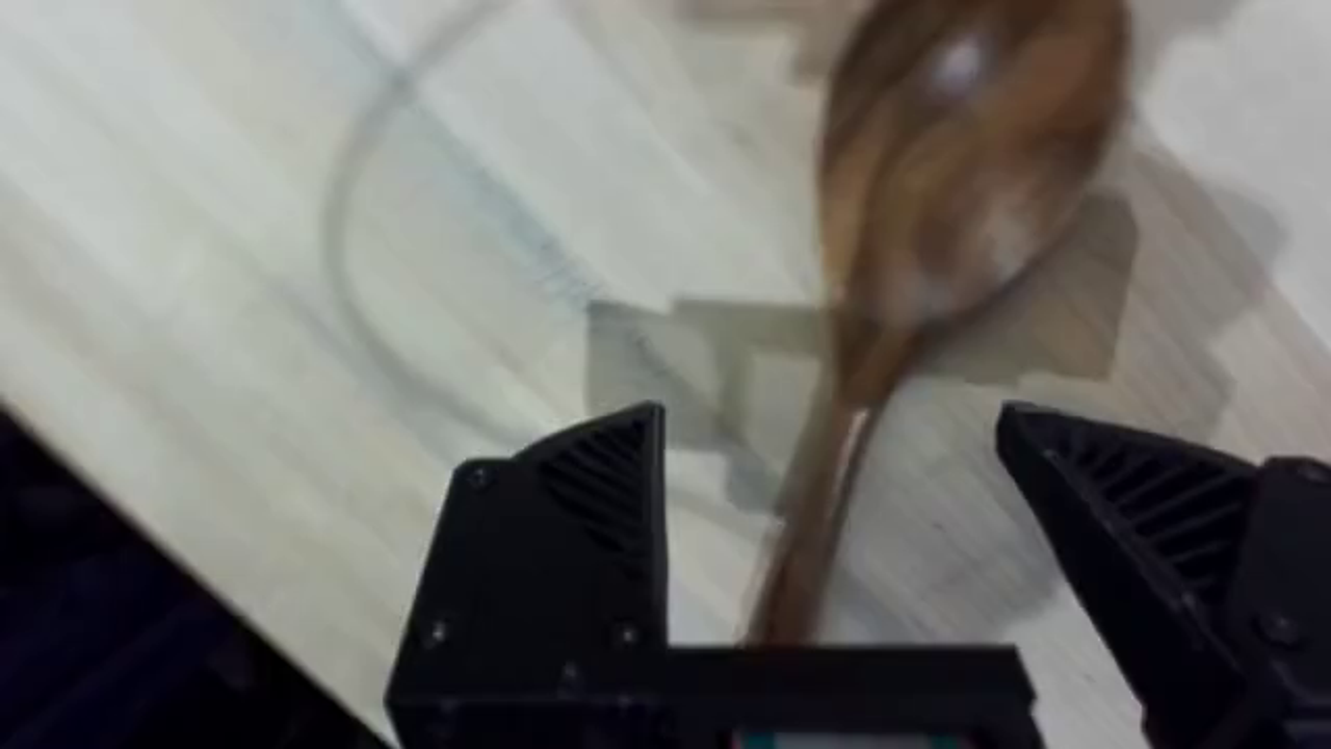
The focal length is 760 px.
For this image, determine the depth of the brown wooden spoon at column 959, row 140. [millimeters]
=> About 192 mm.
